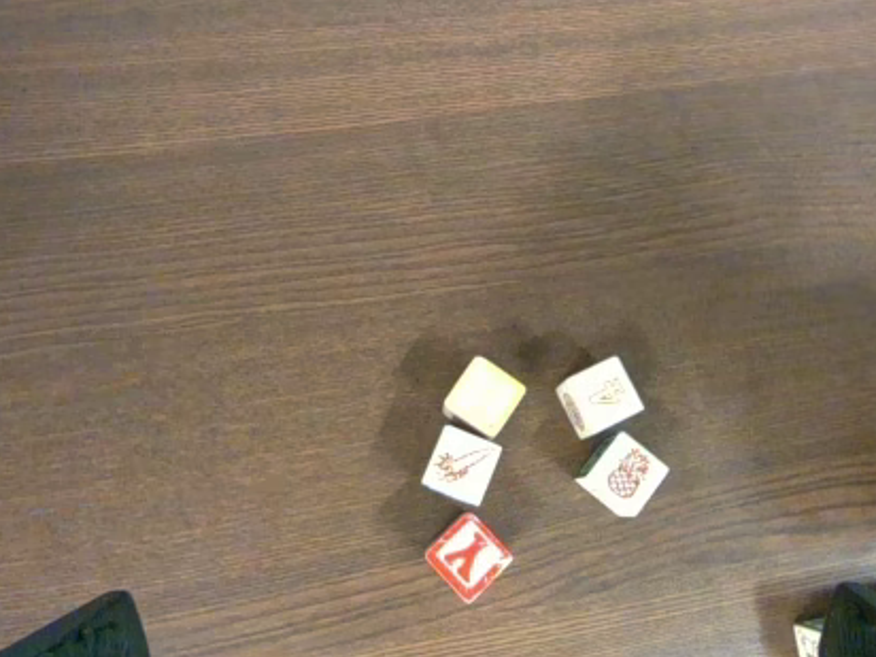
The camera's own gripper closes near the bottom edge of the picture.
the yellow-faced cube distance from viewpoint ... 13.3in
